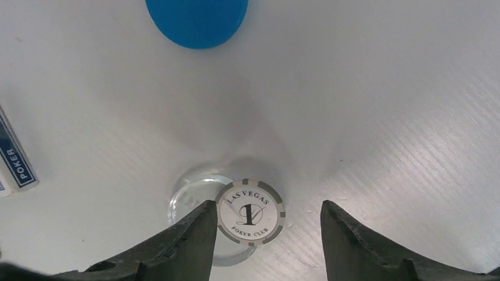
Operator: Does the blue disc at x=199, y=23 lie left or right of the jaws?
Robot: left
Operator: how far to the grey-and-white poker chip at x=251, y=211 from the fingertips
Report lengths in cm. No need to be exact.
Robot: 2 cm
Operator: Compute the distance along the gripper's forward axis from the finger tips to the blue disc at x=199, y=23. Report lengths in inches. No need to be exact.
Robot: 3 in
